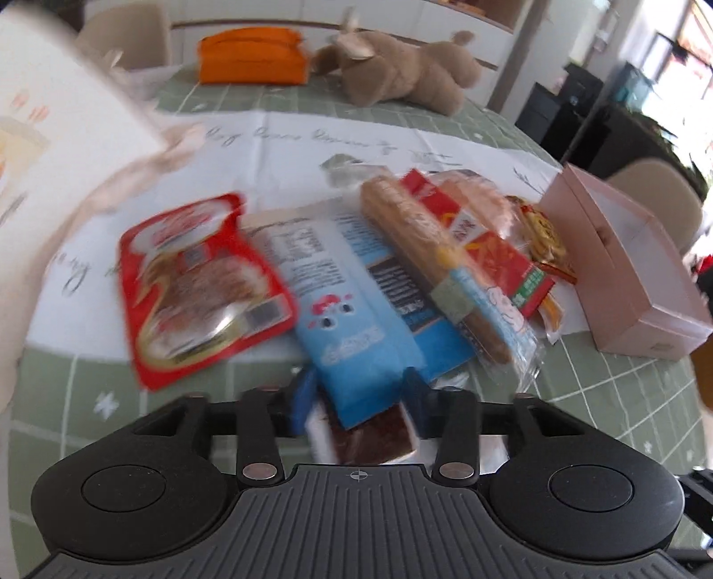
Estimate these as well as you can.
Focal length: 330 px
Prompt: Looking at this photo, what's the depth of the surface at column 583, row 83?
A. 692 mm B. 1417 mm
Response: B.

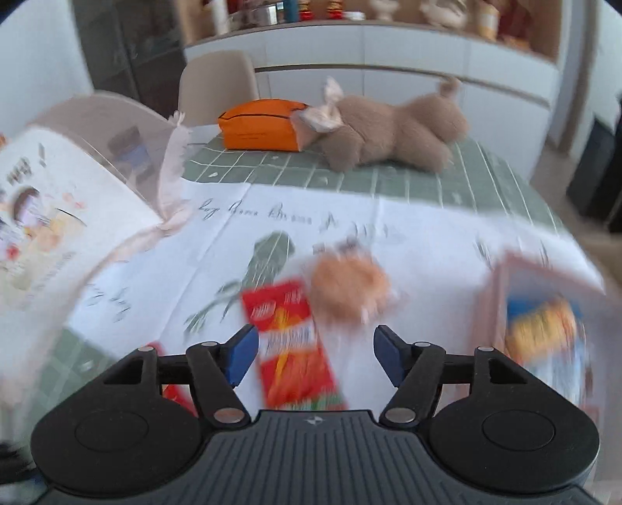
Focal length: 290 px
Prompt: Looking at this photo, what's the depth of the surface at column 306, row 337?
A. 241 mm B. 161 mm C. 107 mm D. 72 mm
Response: A.

